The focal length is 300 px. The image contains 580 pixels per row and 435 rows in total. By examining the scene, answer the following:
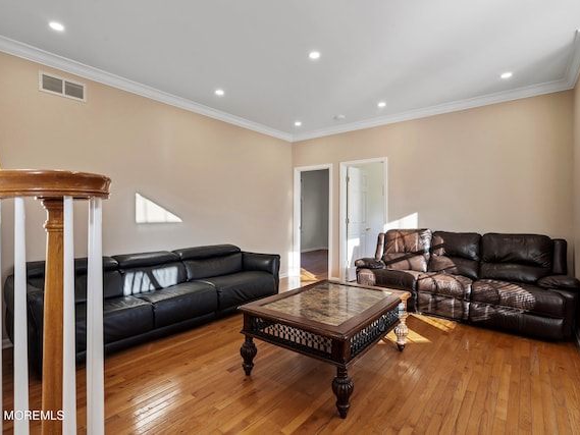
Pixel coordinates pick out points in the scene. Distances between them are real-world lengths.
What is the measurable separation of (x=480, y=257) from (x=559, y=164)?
1381 millimetres

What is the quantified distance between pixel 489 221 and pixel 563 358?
182 centimetres

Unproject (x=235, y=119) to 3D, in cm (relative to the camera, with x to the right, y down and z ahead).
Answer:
(-87, -157, 489)

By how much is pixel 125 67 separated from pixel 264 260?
2784 mm

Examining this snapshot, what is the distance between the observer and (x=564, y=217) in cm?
355

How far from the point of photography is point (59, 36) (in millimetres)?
2684

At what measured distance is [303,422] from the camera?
6.02 feet

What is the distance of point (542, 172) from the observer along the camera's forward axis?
3.67m

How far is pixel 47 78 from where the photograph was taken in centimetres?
302

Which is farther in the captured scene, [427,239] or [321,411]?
[427,239]

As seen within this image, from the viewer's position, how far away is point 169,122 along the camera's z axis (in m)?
4.03

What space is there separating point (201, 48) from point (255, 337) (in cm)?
265

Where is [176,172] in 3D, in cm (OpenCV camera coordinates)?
(-153, -61, 410)

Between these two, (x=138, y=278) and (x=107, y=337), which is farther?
(x=138, y=278)

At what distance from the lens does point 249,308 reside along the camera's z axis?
234cm

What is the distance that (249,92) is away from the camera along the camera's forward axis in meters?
3.90

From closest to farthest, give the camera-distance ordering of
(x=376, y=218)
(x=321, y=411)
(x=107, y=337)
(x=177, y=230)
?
(x=321, y=411) → (x=107, y=337) → (x=177, y=230) → (x=376, y=218)

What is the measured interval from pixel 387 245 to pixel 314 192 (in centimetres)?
557

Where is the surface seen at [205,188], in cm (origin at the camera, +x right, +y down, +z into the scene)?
(-125, -42, 447)

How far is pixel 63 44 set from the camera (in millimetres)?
2803

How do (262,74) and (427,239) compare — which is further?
(427,239)

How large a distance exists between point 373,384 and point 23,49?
13.8ft

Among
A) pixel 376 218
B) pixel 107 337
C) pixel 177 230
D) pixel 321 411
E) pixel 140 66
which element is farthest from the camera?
pixel 376 218
